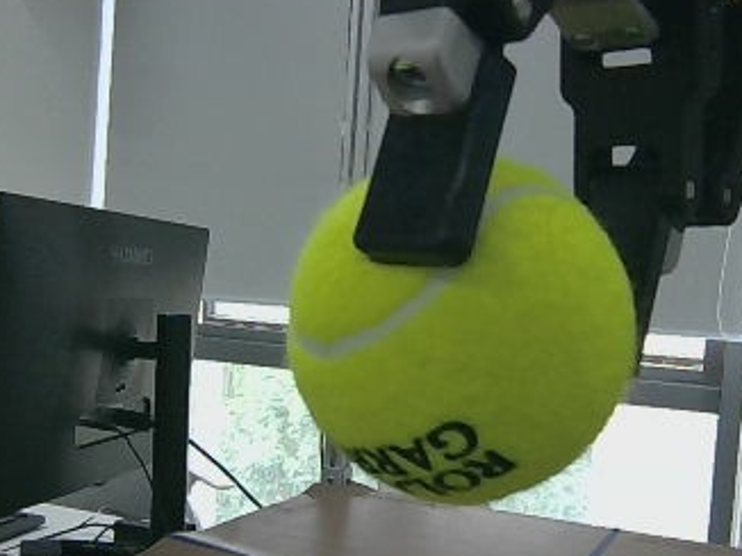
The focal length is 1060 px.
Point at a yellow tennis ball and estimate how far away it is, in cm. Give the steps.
Location: (463, 381)
Opposite edges: (293, 366), (631, 306)
Size in the image = √((631 - 293)² + (366 - 306)²) = 343 px
Physical size ≈ 6.2 cm
Distance = focal length × physical size / size in the image = 1060 × 6.2 / 343 = 19.2 cm
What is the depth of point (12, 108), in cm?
244.9
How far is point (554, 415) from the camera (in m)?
0.183
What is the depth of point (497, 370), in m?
0.178
